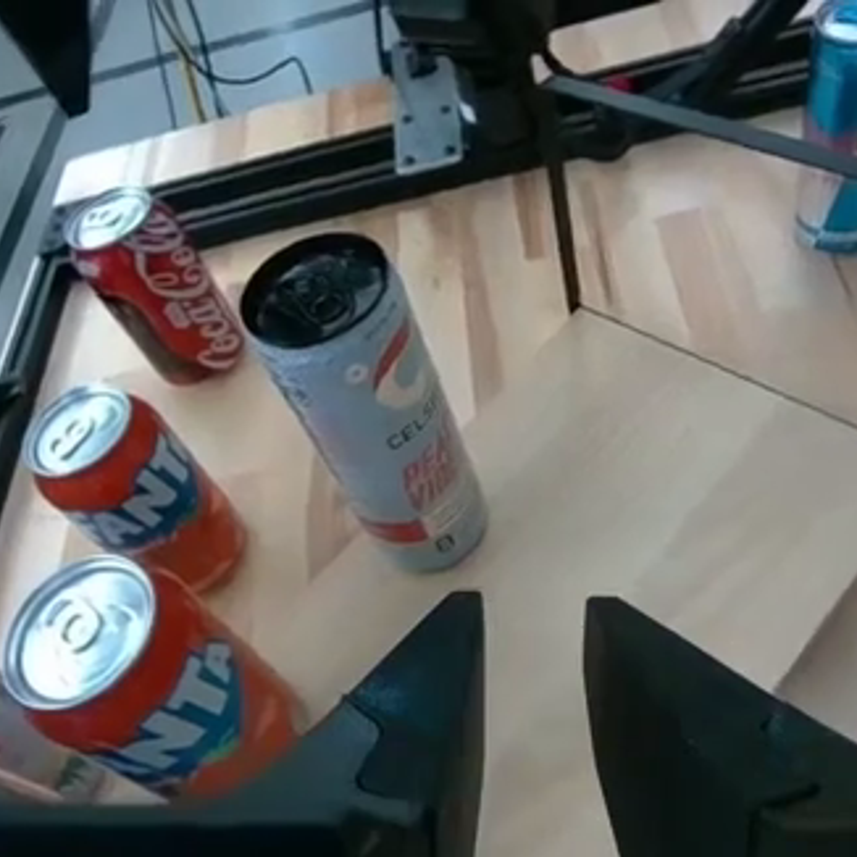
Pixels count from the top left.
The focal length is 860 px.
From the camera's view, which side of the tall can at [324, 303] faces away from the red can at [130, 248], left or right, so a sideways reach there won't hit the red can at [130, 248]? right
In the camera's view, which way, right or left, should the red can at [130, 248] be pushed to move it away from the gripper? left
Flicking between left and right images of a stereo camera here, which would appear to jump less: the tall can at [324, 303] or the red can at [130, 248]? the red can
